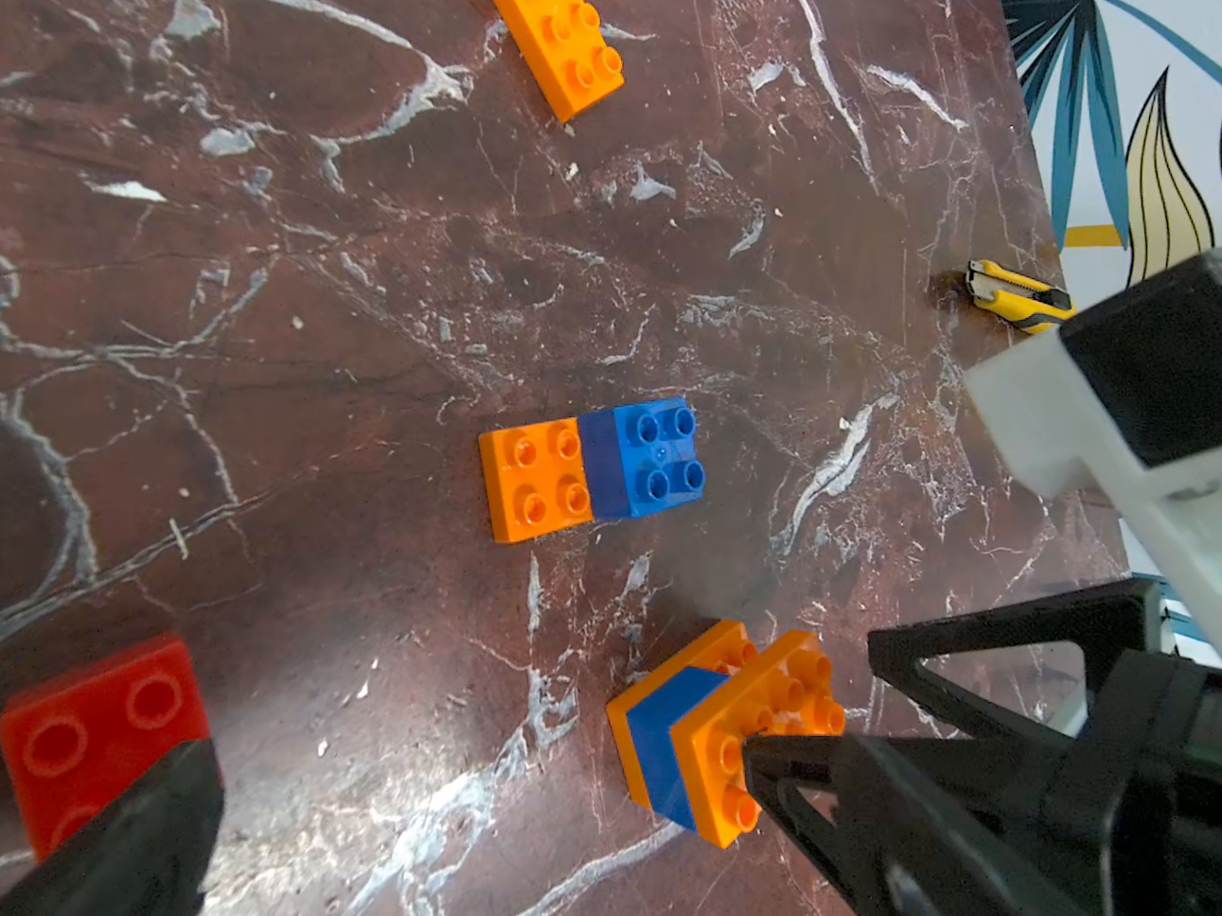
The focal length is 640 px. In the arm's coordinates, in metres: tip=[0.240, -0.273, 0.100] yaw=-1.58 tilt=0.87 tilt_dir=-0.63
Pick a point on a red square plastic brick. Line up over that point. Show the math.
Red square plastic brick: at (87, 728)
Spot straight below the gripper: (332, 671)
Offset right in the image: about -0.053 m
Offset up in the image: about -0.001 m
Image right, in the arm's axes = (cos(yaw), sin(yaw)) = (cos(-1.58), sin(-1.58)) = (-0.009, -1.000)
Image up, in the arm's axes = (-sin(yaw), cos(yaw)) = (1.000, -0.009)
Move = offset right * image right + offset up * image up = -0.053 * (-0.009, -1.000) + (-0.001) * (1.000, -0.009) = (-0.001, 0.053) m
New position = tip + move = (0.240, -0.273) + (-0.001, 0.053) = (0.239, -0.220) m
Distance to move = sqrt((-0.001)^2 + 0.053^2) = 0.053 m
Lined up before moving (within 0.02 m)? 0.053 >= 0.02, so no
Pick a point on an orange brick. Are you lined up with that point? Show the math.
Orange brick: at (555, 22)
Spot straight below the gripper: (332, 671)
Offset right in the image: about 0.060 m
Offset up in the image: about 0.198 m
Image right, in the arm's axes = (cos(yaw), sin(yaw)) = (cos(-1.58), sin(-1.58)) = (-0.009, -1.000)
Image up, in the arm's axes = (-sin(yaw), cos(yaw)) = (1.000, -0.009)
Move = offset right * image right + offset up * image up = 0.060 * (-0.009, -1.000) + 0.198 * (1.000, -0.009) = (0.197, -0.062) m
New position = tip + move = (0.240, -0.273) + (0.197, -0.062) = (0.437, -0.335) m
Distance to move = sqrt(0.197^2 + (-0.062)^2) = 0.207 m
Lined up (within 0.02 m)? 0.207 >= 0.02, so no
